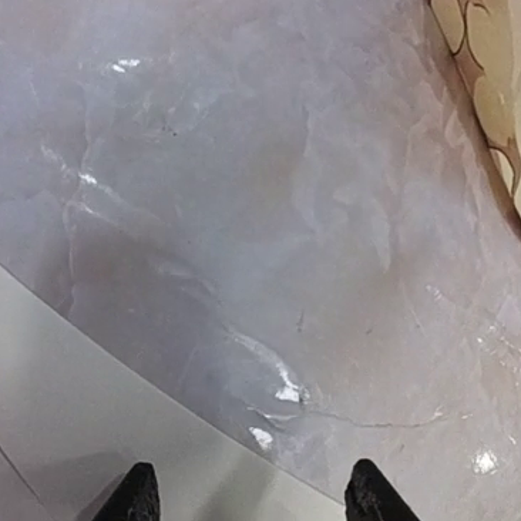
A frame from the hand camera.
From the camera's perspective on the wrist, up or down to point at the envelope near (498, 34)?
up
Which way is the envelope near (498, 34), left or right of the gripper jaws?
right
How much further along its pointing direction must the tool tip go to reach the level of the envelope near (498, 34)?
8.6 centimetres
